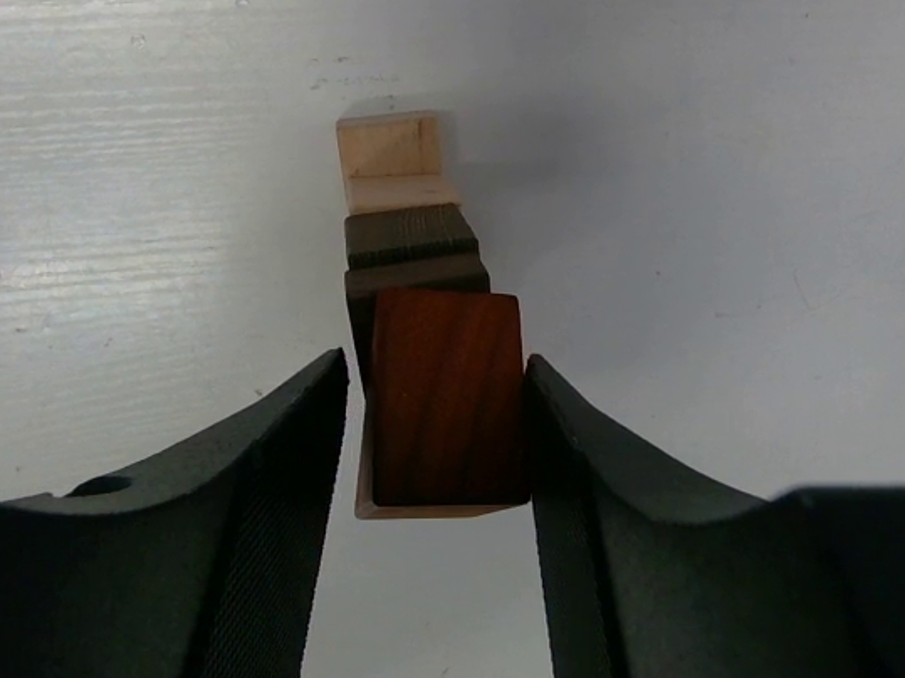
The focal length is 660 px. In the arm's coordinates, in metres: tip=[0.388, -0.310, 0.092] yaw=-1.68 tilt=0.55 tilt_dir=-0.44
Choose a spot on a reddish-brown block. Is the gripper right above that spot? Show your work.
Reddish-brown block: at (447, 422)
Going straight down, the gripper lands at: (431, 360)
Error right in the image ≈ -0.001 m
Error up in the image ≈ 0.003 m
Image right, in the arm's axes = (cos(yaw), sin(yaw)) = (cos(-1.68), sin(-1.68)) = (-0.109, -0.994)
Image up, in the arm's axes = (-sin(yaw), cos(yaw)) = (0.994, -0.109)
Move = error right × image right + error up × image up = -0.001 × (-0.109, -0.994) + 0.003 × (0.994, -0.109) = (0.003, 0.001) m
New position = tip + move = (0.388, -0.310) + (0.003, 0.001) = (0.391, -0.309) m
Length of the move = √(0.003² + 0.001²) = 0.003 m
Lined up (within 0.02 m)? 0.003 < 0.02, so yes
